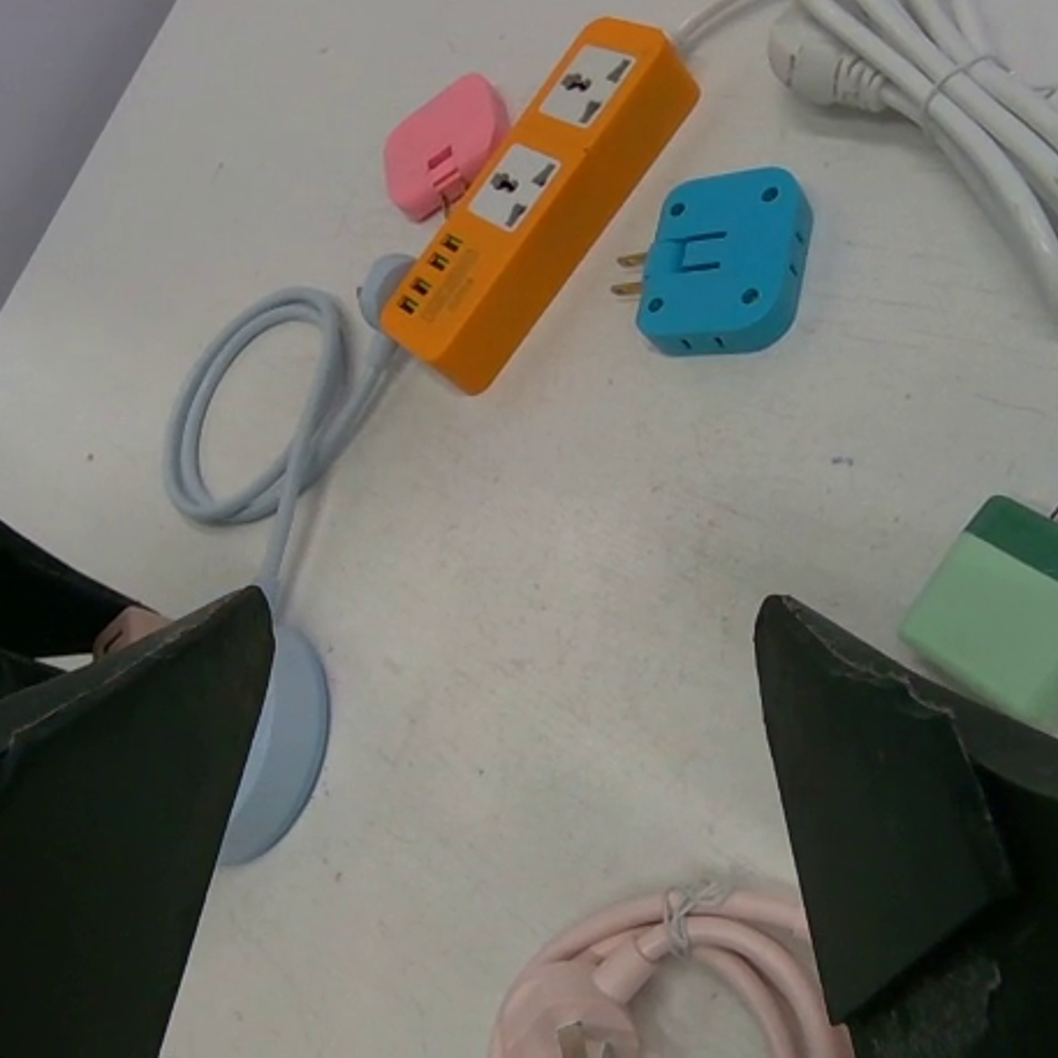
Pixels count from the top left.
Q1. Counting pixel rows from the top of the image, which of the green two-pronged plug at (1024, 612) or the orange power strip has the lower row index?
A1. the orange power strip

Q2. If a sonar at the camera pinged, whose echo would come back last, the orange power strip or the green two-pronged plug at (1024, 612)?
A2. the orange power strip

Q3. Trimming the picture from its right side, which would disappear sooner: the orange power strip or the pink plug at (438, 149)?
A3. the orange power strip

Q4. A curtain drawn across the picture starting from the left side would cover which first, the orange power strip or the green two-pronged plug at (1024, 612)?
A4. the orange power strip

Q5. Treating the image as a 2D array with row 0 at the bottom, is the green two-pronged plug at (1024, 612) in a higher-numbered row than the orange power strip?
A5. no

Q6. In photo terms, if a rope tied to the green two-pronged plug at (1024, 612) is pulled rightwards, does the green two-pronged plug at (1024, 612) move away from the centre or toward the centre?
A6. away from the centre

